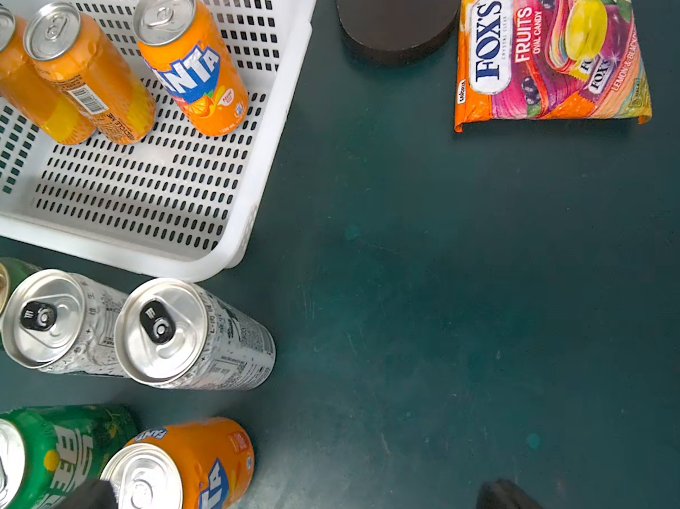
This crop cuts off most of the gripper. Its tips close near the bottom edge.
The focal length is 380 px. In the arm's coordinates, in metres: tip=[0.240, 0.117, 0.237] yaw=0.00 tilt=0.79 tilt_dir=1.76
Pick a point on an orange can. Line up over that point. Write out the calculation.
Orange can: at (182, 470)
Where the gripper would land: (339, 447)
Gap right in the picture ≈ -0.083 m
Gap up in the picture ≈ -0.007 m
Picture right, in the arm's axes = (cos(yaw), sin(yaw)) = (cos(0.00), sin(0.00)) = (1.000, 0.000)
Picture up, in the arm's axes = (-sin(yaw), cos(yaw)) = (0.000, 1.000)
Move = gap right * picture right + gap up * picture up = -0.083 * (1.000, 0.000) + (-0.007) * (0.000, 1.000) = (-0.083, -0.007) m
Goal = tip + move = (0.240, 0.117) + (-0.083, -0.007) = (0.157, 0.110) m
Length of the move = sqrt((-0.083)^2 + (-0.007)^2) = 0.083 m
Lined up before the move (within 0.02 m)? 0.083 >= 0.02, so no
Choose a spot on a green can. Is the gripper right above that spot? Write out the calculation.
Green can: at (28, 454)
Where the gripper would land: (339, 447)
Gap right in the picture ≈ -0.188 m
Gap up in the picture ≈ -0.002 m
Picture right, in the arm's axes = (cos(yaw), sin(yaw)) = (cos(0.00), sin(0.00)) = (1.000, 0.000)
Picture up, in the arm's axes = (-sin(yaw), cos(yaw)) = (0.000, 1.000)
Move = gap right * picture right + gap up * picture up = -0.188 * (1.000, 0.000) + (-0.002) * (0.000, 1.000) = (-0.188, -0.002) m
Goal = tip + move = (0.240, 0.117) + (-0.188, -0.002) = (0.052, 0.115) m
Length of the move = sqrt((-0.188)^2 + (-0.002)^2) = 0.188 m
Lined up (within 0.02 m)? 0.188 >= 0.02, so no
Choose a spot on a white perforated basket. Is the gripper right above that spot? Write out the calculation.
White perforated basket: at (151, 206)
Where the gripper would land: (339, 447)
Gap right in the picture ≈ -0.190 m
Gap up in the picture ≈ 0.218 m
Picture right, in the arm's axes = (cos(yaw), sin(yaw)) = (cos(0.00), sin(0.00)) = (1.000, 0.000)
Picture up, in the arm's axes = (-sin(yaw), cos(yaw)) = (0.000, 1.000)
Move = gap right * picture right + gap up * picture up = -0.190 * (1.000, 0.000) + 0.218 * (0.000, 1.000) = (-0.190, 0.218) m
Goal = tip + move = (0.240, 0.117) + (-0.190, 0.218) = (0.050, 0.335) m
Length of the move = sqrt((-0.190)^2 + 0.218^2) = 0.289 m
Lined up (within 0.02 m)? 0.289 >= 0.02, so no
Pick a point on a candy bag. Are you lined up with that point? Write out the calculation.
Candy bag: at (548, 50)
Where the gripper would land: (339, 447)
Gap right in the picture ≈ 0.192 m
Gap up in the picture ≈ 0.309 m
Picture right, in the arm's axes = (cos(yaw), sin(yaw)) = (cos(0.00), sin(0.00)) = (1.000, 0.000)
Picture up, in the arm's axes = (-sin(yaw), cos(yaw)) = (0.000, 1.000)
Move = gap right * picture right + gap up * picture up = 0.192 * (1.000, 0.000) + 0.309 * (0.000, 1.000) = (0.192, 0.309) m
Goal = tip + move = (0.240, 0.117) + (0.192, 0.309) = (0.432, 0.426) m
Length of the move = sqrt(0.192^2 + 0.309^2) = 0.364 m
Lined up (within 0.02 m)? 0.364 >= 0.02, so no
